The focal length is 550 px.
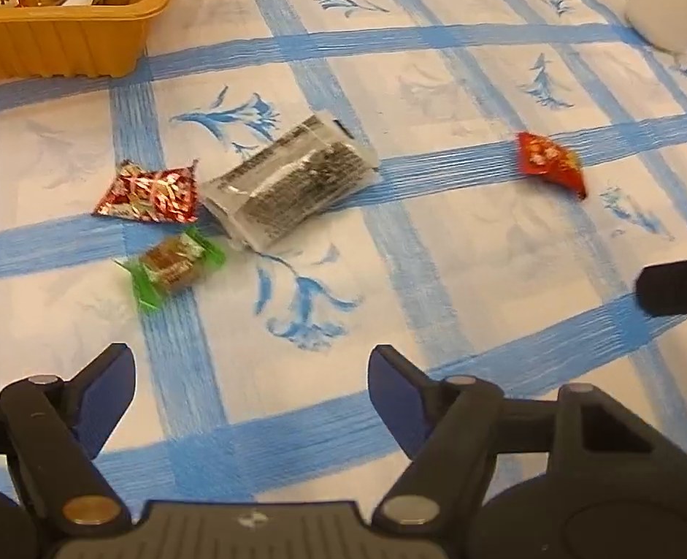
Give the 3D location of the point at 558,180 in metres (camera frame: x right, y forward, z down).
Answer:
(0.127, 0.297, -0.054)

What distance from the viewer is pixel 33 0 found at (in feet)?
1.011

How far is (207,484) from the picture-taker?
0.192m

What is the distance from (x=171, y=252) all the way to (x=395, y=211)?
114 mm

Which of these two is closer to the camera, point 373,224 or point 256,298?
point 256,298

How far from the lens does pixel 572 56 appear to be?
0.391m

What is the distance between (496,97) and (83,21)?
260mm

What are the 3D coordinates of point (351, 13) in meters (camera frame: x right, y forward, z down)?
(0.011, 0.365, -0.192)

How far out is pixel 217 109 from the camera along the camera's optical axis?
0.952ft

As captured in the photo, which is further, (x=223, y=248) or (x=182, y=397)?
(x=223, y=248)

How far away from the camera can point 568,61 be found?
38.5 cm

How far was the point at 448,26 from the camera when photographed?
37.8cm

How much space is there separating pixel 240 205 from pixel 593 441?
0.186m

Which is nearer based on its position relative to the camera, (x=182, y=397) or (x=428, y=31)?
(x=182, y=397)

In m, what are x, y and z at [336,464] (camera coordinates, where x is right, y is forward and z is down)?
(-0.001, 0.206, 0.073)

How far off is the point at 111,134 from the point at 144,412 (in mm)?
156

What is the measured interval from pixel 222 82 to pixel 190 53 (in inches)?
1.46

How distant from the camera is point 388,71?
1.095ft

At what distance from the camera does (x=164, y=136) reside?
27.5cm

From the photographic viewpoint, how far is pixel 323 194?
25.2 centimetres

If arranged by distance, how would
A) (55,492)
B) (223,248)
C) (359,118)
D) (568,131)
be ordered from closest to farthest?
(55,492) → (223,248) → (359,118) → (568,131)

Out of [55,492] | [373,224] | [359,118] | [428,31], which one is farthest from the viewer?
[428,31]

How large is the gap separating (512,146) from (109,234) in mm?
237
